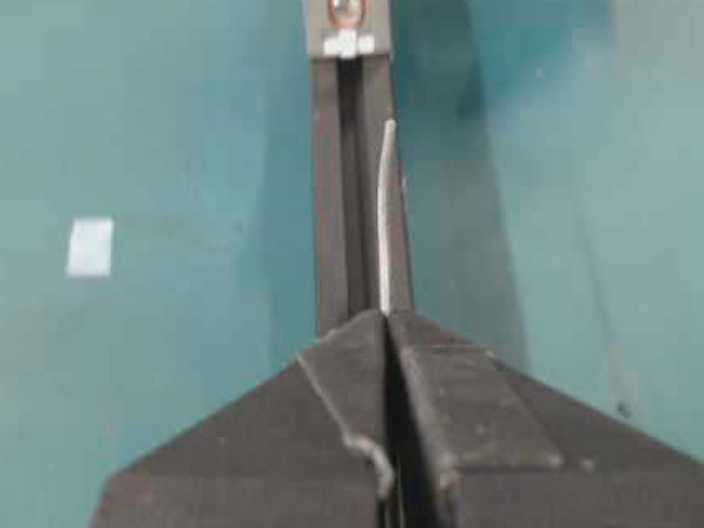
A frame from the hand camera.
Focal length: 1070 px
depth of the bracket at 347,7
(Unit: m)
I'd say 0.250 m.

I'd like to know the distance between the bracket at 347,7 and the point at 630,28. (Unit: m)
0.108 m or so.

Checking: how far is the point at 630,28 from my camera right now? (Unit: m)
Roughly 0.318 m.

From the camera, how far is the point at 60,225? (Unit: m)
The camera is 0.277 m from the point at 60,225.

